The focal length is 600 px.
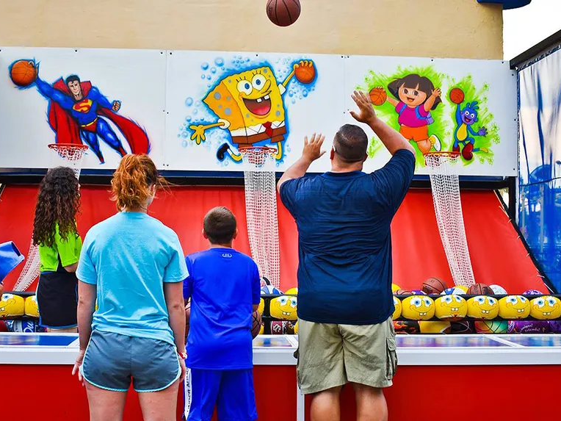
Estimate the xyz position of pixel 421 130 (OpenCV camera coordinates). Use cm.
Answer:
(163, -92, 701)

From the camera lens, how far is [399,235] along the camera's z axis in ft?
22.6

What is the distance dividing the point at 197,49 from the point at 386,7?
245cm

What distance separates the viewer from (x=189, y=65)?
6.75 metres

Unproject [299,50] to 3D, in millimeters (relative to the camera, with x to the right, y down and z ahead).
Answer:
(236, -2026, 7648)

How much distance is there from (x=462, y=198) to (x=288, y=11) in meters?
3.25

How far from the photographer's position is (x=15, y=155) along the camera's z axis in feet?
21.4

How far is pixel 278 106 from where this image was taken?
683 centimetres

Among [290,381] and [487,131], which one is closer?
[290,381]

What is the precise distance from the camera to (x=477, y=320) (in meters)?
5.46

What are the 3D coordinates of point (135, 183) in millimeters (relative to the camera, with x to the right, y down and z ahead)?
(-575, -108, 2376)

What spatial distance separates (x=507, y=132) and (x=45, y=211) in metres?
5.40

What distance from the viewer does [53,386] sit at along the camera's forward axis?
10.5ft

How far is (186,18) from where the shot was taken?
7.43 meters

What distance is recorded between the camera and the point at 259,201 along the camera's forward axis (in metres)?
6.50

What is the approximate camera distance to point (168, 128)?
6699mm

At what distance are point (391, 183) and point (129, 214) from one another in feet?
3.93

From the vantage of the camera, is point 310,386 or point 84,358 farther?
point 310,386

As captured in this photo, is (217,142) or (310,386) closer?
(310,386)

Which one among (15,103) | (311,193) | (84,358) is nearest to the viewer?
(84,358)

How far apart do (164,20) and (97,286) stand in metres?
5.71

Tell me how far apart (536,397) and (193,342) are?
197cm

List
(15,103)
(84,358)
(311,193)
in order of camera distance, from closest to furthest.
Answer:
1. (84,358)
2. (311,193)
3. (15,103)
